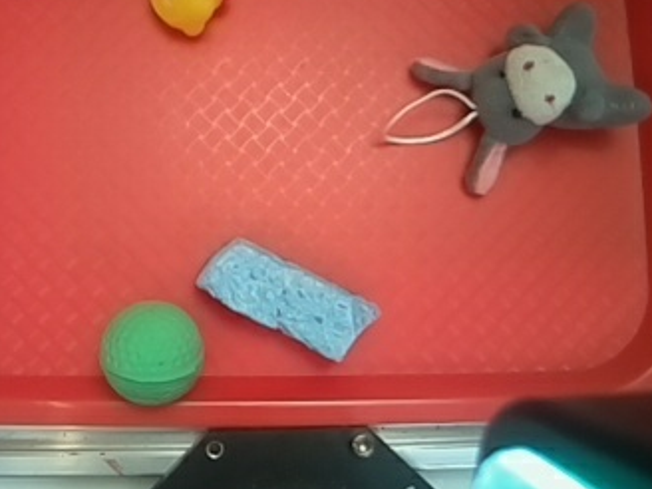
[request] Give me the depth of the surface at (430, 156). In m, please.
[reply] 0.301
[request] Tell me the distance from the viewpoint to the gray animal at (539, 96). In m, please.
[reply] 0.273
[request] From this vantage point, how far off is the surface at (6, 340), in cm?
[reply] 26.8
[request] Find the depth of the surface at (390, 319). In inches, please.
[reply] 11.5
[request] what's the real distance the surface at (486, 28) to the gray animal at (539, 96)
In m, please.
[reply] 0.056
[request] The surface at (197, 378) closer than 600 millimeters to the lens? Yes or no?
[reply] yes
